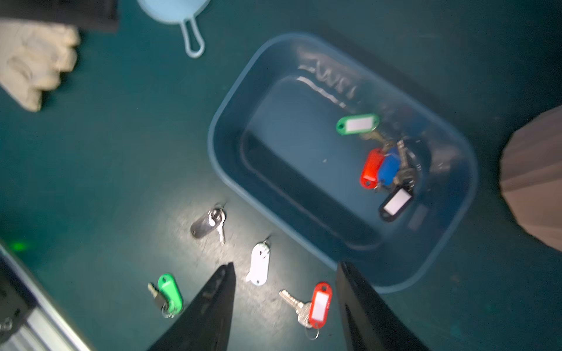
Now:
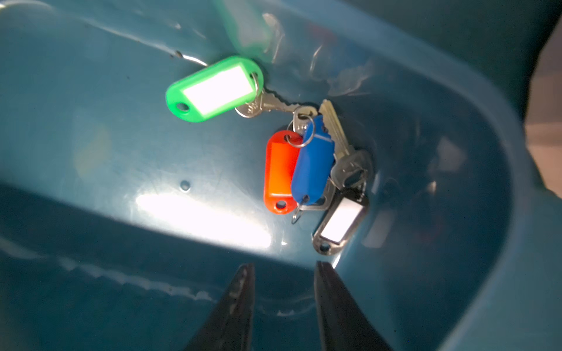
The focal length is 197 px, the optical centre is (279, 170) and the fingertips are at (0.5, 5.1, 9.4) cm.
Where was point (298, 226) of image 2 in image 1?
[372, 199]
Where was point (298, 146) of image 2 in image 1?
[384, 155]
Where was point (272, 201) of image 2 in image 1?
[364, 180]
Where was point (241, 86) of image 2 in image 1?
[368, 125]
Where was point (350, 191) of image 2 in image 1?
[404, 187]
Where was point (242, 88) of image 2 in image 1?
[368, 126]
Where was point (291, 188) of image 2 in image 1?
[375, 175]
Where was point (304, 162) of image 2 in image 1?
[385, 164]
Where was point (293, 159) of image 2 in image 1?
[379, 161]
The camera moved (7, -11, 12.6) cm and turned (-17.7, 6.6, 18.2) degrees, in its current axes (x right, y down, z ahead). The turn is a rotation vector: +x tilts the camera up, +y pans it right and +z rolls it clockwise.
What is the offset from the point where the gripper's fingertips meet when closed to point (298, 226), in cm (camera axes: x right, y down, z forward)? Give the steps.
Same point in image 1: (372, 199)
Lens distortion: small
With the camera's turn undone = (372, 199) rotated by (17.7, -6.6, -18.2) degrees = (342, 112)
Parallax in y = 112 − 226 = -114 px
Pixels from centre = 112 − 170 = -58 px
Depth = (focal length × move down − pixels from centre × move ahead) ÷ parallax = (197 × (-11) − (-58) × 12.6) ÷ (-114) = (-2167 − (-730.8)) ÷ (-114) = -1436.2 ÷ (-114) = 12.6 cm
Right of the camera ≈ 1.2 cm
Down from the camera ≈ 3.3 cm
Offset = (right, down, depth) − fingertips = (1.2, 3.3, 12.6) − (0.5, 5.1, 9.4) = (0.7, -1.8, 3.2) cm
Would closing now pinch that exact spot? no
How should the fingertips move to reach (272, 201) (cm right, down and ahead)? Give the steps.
Same point in image 1: (364, 180)
Lens distortion: small
With the camera's turn undone = (364, 180) rotated by (17.7, -6.6, -18.2) degrees = (331, 96)
Parallax in y = 96 − 201 = -105 px
Pixels from centre = 96 − 170 = -74 px
Depth = (focal length × move down − pixels from centre × move ahead) ÷ parallax = (197 × (-11) − (-74) × 12.6) ÷ (-105) = (-2167 − (-932.4)) ÷ (-105) = -1234.6 ÷ (-105) = 11.8 cm
Right of the camera = (x − centre x) × depth ÷ focal length = (272 − 279) × 11.8 ÷ 197 = -0.4 cm
Down from the camera = (y − centre y) × depth ÷ focal length = (201 − 170) × 11.8 ÷ 197 = 1.9 cm
Offset = (right, down, depth) − fingertips = (-0.4, 1.9, 11.8) − (0.5, 5.1, 9.4) = (-0.9, -3.2, 2.4) cm
Would closing now pinch that exact spot? no
